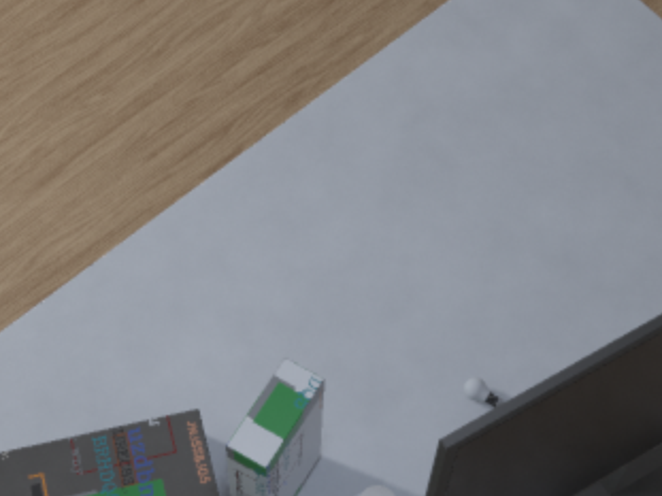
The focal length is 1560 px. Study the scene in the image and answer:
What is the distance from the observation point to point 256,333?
1.42 m

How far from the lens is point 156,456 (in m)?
1.30

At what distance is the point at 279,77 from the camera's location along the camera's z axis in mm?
2344

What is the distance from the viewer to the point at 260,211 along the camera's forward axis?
1484 millimetres

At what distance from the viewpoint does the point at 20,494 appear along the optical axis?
128.3 centimetres

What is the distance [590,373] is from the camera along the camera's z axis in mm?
929
